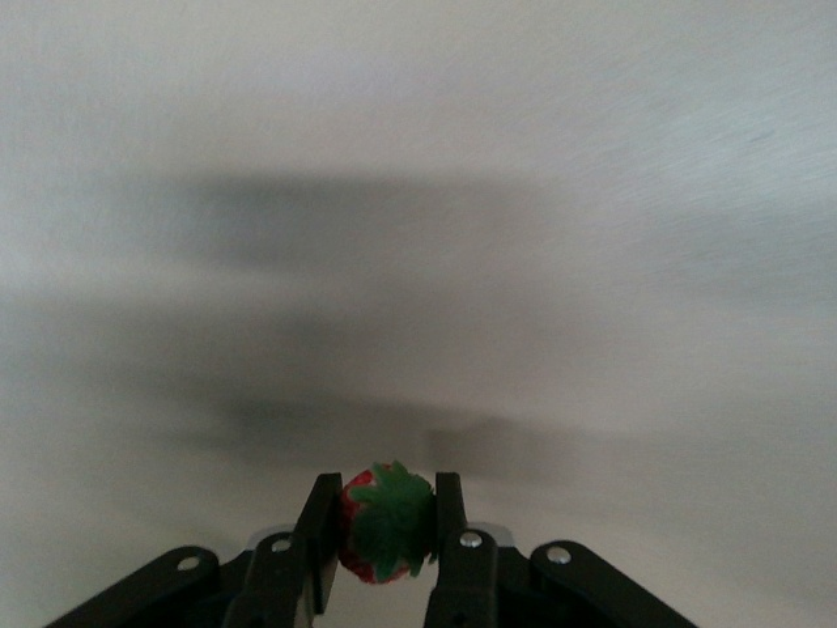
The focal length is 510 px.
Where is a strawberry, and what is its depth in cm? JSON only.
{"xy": [383, 523], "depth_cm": 13.5}
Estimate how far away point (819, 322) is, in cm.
16.2
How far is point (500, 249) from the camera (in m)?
0.18
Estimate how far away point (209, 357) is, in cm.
21.4
